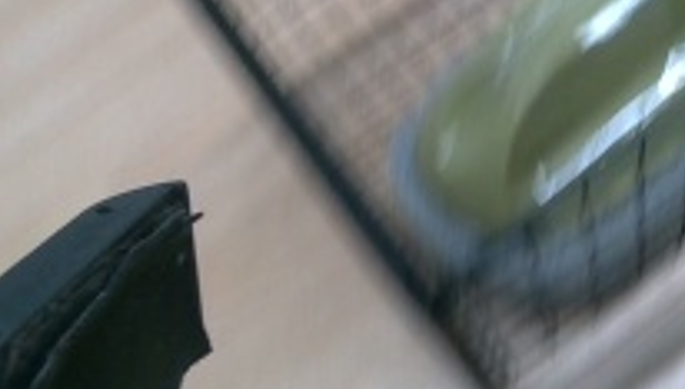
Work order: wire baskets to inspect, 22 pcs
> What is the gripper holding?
Nothing visible
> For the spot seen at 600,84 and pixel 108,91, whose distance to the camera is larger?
pixel 108,91
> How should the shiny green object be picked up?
Grip it gently but securely, since its glossy surface could be slippery, and lift it clear of the surrounding wire.
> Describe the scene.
A black wire mesh basket sits on a pale, wood-like surface, with a glossy olive-green object with a bluish-grey edge in it. A dark gripper finger comes in from the lower left. The picture is rather blurry.
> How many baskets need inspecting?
22 pcs
